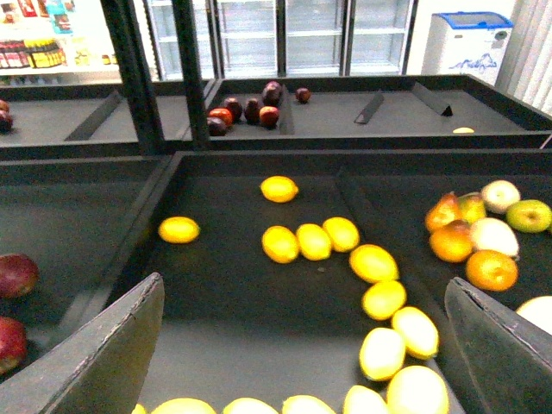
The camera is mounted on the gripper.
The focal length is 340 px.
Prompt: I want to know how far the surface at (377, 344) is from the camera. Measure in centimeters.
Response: About 48.4 centimeters from the camera.

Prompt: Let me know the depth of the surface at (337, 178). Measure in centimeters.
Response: The camera is 96.7 centimeters from the surface at (337, 178).

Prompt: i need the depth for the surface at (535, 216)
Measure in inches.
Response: Looks like 29.0 inches.

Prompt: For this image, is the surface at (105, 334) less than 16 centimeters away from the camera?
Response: Yep.

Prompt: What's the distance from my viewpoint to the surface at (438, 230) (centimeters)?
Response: About 70.1 centimeters.

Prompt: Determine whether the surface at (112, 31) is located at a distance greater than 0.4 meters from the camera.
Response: Yep.

